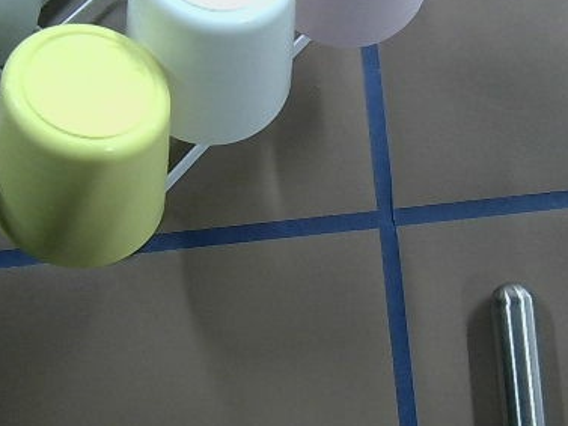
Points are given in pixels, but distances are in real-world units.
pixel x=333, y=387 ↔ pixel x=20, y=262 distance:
0.19 m.
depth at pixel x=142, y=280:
0.40 m.
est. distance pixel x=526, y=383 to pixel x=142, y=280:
0.22 m.
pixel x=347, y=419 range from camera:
0.38 m.
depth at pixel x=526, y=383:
0.35 m.
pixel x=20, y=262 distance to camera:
0.40 m.
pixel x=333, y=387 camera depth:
0.38 m.
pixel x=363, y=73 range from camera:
0.40 m.
